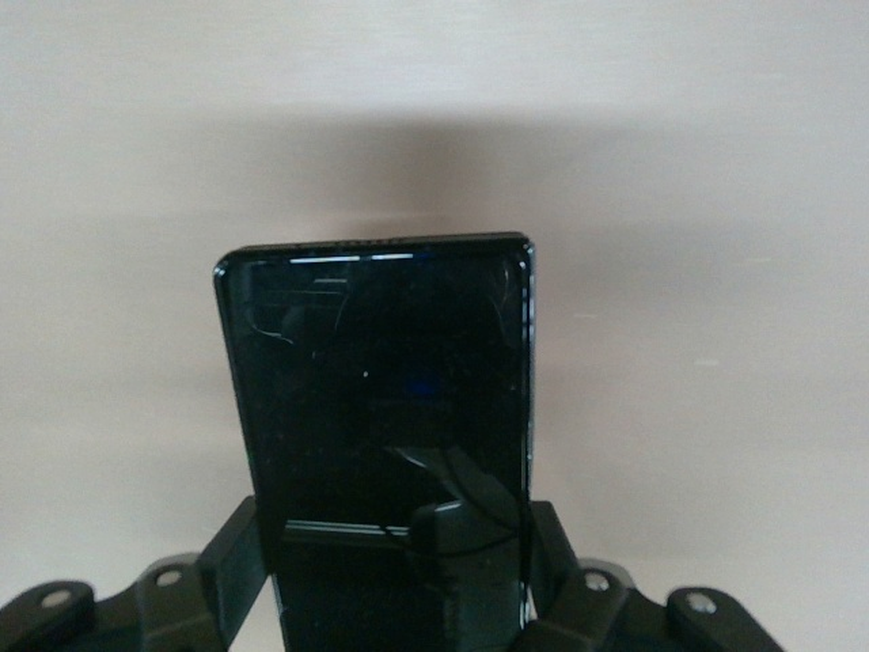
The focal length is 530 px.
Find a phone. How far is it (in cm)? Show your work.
Pixel: (382, 352)
Opposite edges: (249, 453), (529, 440)
Apparent size = sqrt((529 - 249)**2 + (453 - 440)**2) = 280 px
Real size ~ 6.8 cm
Depth = focal length * real size / apparent size = 530 * 6.8 / 280 = 12.9 cm
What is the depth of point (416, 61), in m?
0.171
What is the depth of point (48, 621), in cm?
9.6
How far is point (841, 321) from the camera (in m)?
0.202
